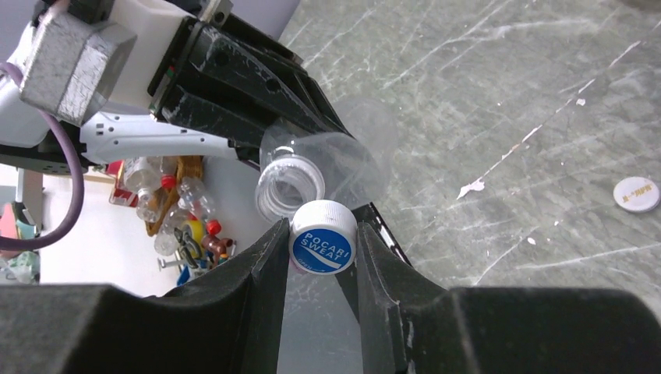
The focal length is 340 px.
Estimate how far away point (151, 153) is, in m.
0.474
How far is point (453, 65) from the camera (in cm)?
41.9
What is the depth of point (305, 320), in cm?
55.9
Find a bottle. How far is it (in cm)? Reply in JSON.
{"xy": [196, 202], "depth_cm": 82.9}
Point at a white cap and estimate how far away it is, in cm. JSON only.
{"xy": [324, 225], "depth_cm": 13.5}
